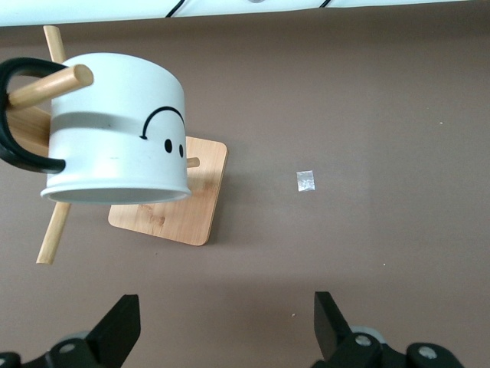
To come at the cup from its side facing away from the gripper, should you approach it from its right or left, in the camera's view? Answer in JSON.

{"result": "left"}

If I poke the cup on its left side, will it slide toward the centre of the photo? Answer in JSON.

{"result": "yes"}

